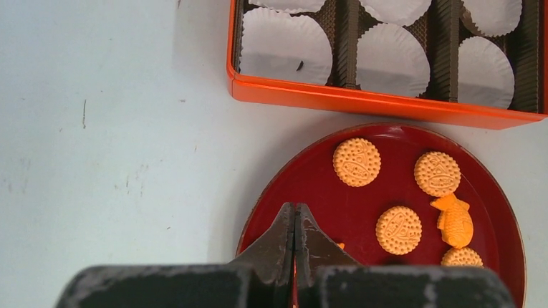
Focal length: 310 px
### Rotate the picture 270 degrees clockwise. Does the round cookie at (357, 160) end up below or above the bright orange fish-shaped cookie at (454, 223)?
below

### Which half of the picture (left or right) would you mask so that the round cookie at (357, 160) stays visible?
left

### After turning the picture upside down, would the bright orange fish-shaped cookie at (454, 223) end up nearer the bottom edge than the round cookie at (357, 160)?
no

